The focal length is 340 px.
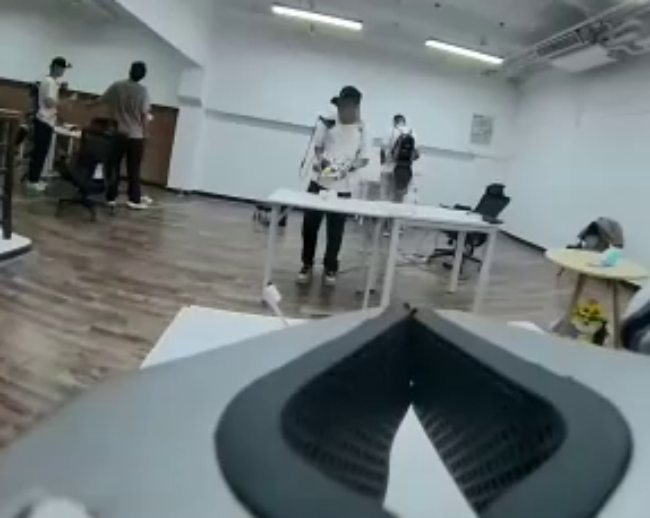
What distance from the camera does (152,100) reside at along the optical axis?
5.16 meters

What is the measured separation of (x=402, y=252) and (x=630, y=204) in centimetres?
291.5

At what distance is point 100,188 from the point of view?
3496mm

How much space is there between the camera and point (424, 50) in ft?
15.49

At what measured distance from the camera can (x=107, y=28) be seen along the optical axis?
15.371 feet

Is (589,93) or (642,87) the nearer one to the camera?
(642,87)

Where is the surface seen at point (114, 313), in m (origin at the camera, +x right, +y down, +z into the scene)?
(-1.238, 0.372, 2.034)

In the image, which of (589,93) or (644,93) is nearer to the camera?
(644,93)

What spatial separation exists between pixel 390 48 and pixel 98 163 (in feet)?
14.98

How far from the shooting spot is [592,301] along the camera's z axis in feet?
5.59

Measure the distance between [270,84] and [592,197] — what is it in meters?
5.24

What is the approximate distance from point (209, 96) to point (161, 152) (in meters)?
1.25

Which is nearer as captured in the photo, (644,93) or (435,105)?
(644,93)

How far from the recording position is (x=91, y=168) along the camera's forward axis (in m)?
3.28

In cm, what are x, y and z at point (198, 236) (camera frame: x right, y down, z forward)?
(-136.5, -20.1, 376.9)

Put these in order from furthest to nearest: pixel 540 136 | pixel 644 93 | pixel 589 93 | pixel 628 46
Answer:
pixel 540 136 → pixel 589 93 → pixel 644 93 → pixel 628 46

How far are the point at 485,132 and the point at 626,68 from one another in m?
2.71

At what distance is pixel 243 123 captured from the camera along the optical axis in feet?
17.80

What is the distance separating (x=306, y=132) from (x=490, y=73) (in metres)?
3.48

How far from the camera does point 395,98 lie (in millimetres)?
5171

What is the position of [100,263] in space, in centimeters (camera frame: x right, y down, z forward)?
(-173.6, 12.2, 261.8)

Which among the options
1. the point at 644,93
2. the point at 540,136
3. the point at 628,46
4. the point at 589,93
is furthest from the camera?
the point at 540,136

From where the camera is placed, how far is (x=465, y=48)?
12.213 feet
